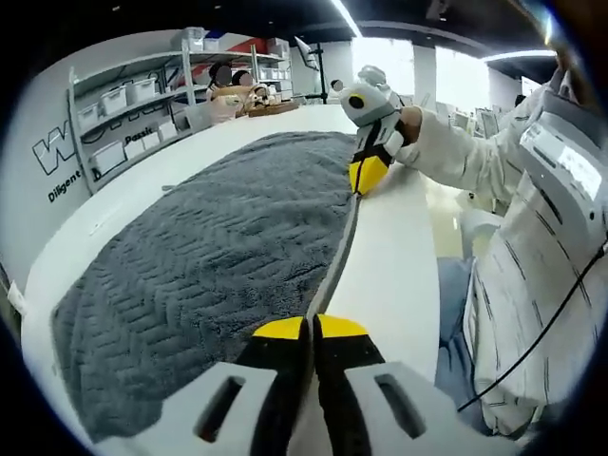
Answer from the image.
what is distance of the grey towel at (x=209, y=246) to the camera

18.1 centimetres

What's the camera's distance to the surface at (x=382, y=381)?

5.2 centimetres

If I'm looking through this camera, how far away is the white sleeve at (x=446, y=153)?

25.4 centimetres

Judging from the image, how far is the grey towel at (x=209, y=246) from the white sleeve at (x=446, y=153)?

36.0 centimetres

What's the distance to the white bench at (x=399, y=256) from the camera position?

16.1 centimetres

